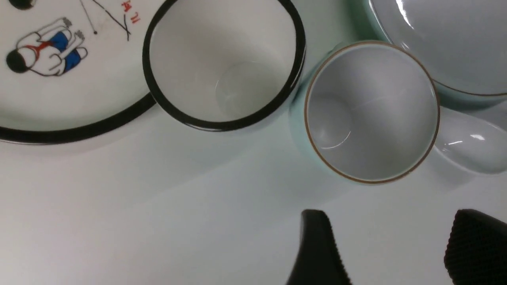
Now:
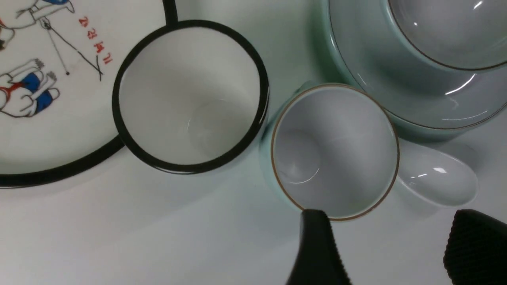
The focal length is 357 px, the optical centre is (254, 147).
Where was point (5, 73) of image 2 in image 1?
[34, 32]
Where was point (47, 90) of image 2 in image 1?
[75, 49]
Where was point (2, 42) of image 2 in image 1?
[30, 0]
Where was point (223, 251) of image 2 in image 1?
[251, 215]
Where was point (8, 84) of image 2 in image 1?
[37, 42]
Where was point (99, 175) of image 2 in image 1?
[128, 136]
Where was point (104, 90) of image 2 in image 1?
[131, 50]
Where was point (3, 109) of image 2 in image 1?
[32, 68]
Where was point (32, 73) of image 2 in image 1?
[60, 31]
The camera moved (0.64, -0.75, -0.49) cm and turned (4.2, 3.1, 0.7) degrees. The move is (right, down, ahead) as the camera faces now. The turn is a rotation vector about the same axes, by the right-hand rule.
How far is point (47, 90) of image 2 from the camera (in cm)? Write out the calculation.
In image 1: (75, 49)
Lens distortion: small
Corrected for the turn = (75, 49) rotated by (-4.2, -3.1, -0.7) degrees = (52, 77)
Disparity in y = 77 - 90 = -13 px
Pixels from centre = 77 - 147 = -70 px
Depth = (focal length * move down - pixels from centre * move ahead) / disparity = (357 * (-0.75) - (-70) * (-0.49)) / (-13) = (-267.75 - 34.3) / (-13) = -302.05 / (-13) = 23.2 cm
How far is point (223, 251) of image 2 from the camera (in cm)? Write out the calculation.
In image 1: (251, 215)
Lens distortion: small
Corrected for the turn = (251, 215) rotated by (-4.2, -3.1, -0.7) degrees = (232, 243)
Disparity in x = 232 - 223 = 9 px, too small to triangulate
Depth: about 24.8 cm
